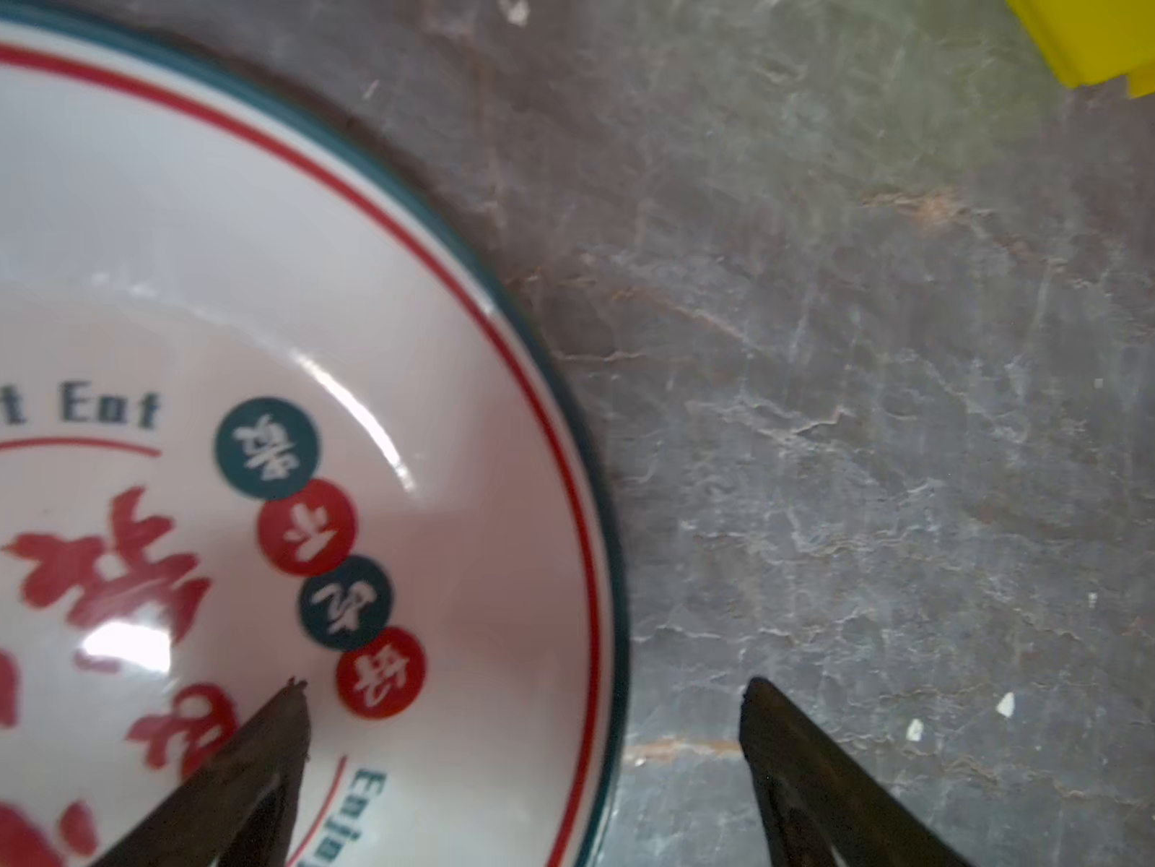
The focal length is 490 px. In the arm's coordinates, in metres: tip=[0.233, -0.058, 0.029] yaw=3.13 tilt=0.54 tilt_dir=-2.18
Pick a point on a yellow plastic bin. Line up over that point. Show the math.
Yellow plastic bin: at (1086, 52)
Where the gripper would land: (508, 689)
Offset right in the picture ≈ 0.197 m
Offset up in the picture ≈ 0.165 m
Picture right, in the arm's axes = (cos(yaw), sin(yaw)) = (cos(3.13), sin(3.13)) = (-1.000, 0.012)
Picture up, in the arm's axes = (-sin(yaw), cos(yaw)) = (-0.012, -1.000)
Move = offset right · picture right + offset up · picture up = 0.197 · (-1.000, 0.012) + 0.165 · (-0.012, -1.000) = (-0.199, -0.163) m
Goal = tip + move = (0.233, -0.058) + (-0.199, -0.163) = (0.034, -0.221) m
Length of the move = √((-0.199)² + (-0.163)²) = 0.257 m
Lined up to begin with (within 0.02 m)? 0.257 ≥ 0.02, so no
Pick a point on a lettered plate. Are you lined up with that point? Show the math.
Lettered plate: at (215, 462)
Where the gripper would land: (508, 689)
Offset right in the picture ≈ -0.055 m
Offset up in the picture ≈ 0.045 m
Picture right, in the arm's axes = (cos(yaw), sin(yaw)) = (cos(3.13), sin(3.13)) = (-1.000, 0.012)
Picture up, in the arm's axes = (-sin(yaw), cos(yaw)) = (-0.012, -1.000)
Move = offset right · picture right + offset up · picture up = -0.055 · (-1.000, 0.012) + 0.045 · (-0.012, -1.000) = (0.054, -0.046) m
Goal = tip + move = (0.233, -0.058) + (0.054, -0.046) = (0.287, -0.104) m
Length of the move = √(0.054² + (-0.046)²) = 0.071 m
Lined up (within 0.02 m)? 0.071 ≥ 0.02, so no
